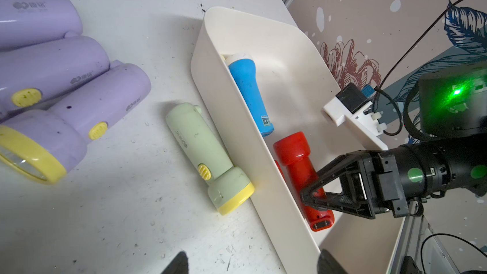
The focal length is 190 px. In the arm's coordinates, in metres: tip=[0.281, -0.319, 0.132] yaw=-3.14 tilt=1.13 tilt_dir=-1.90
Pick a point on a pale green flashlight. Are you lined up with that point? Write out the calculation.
Pale green flashlight: at (204, 156)
Going straight down, the gripper lands at: (179, 267)
Error right in the picture ≈ -0.003 m
Error up in the picture ≈ 0.093 m
Picture right, in the arm's axes = (cos(yaw), sin(yaw)) = (cos(-3.14), sin(-3.14)) = (-1.000, -0.002)
Picture up, in the arm's axes = (-sin(yaw), cos(yaw)) = (0.002, -1.000)
Move = error right × picture right + error up × picture up = -0.003 × (-1.000, -0.002) + 0.093 × (0.002, -1.000) = (0.003, -0.093) m
Target = tip + move = (0.281, -0.319) + (0.003, -0.093) = (0.284, -0.412) m
Length of the move = √(0.003² + (-0.093)²) = 0.093 m
Lined up (within 0.02 m)? 0.093 ≥ 0.02, so no
